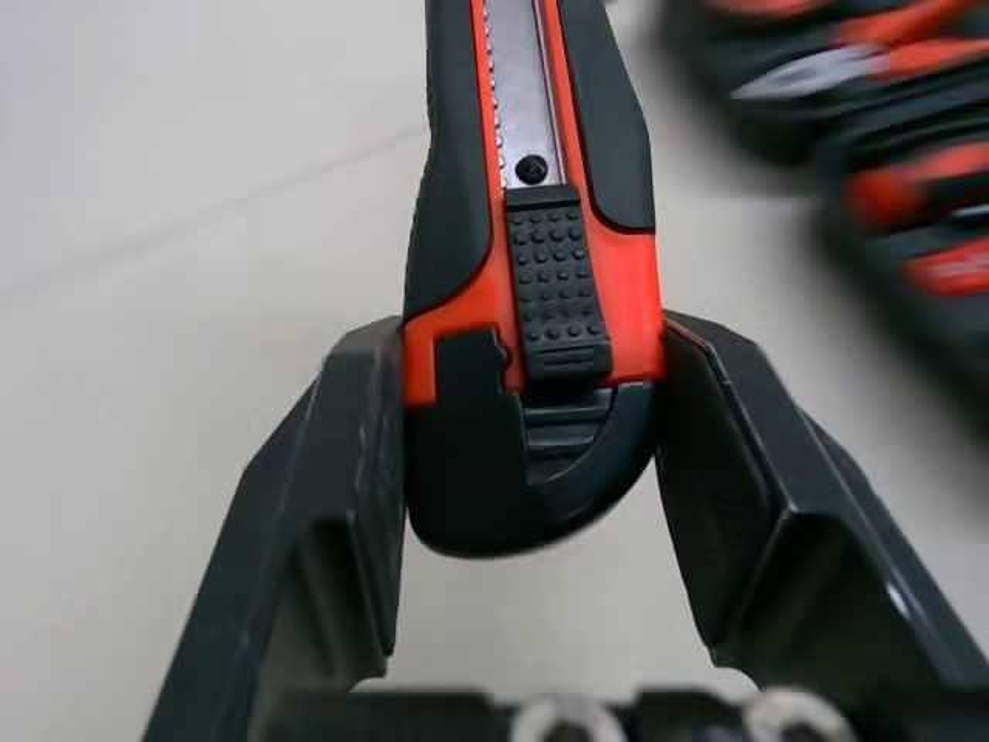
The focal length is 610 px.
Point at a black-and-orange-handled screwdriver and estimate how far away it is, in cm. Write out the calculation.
Pixel: (533, 323)
Endpoints: (407, 278), (657, 278)
Size in pixels = 657 − 407 = 250 px
Actual size ≈ 3.5 cm
Depth = focal length × actual size ÷ size in pixels = 610 × 3.5 ÷ 250 = 8.5 cm
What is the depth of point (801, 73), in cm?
27.9
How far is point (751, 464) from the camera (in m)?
0.061
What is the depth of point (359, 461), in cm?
6.1
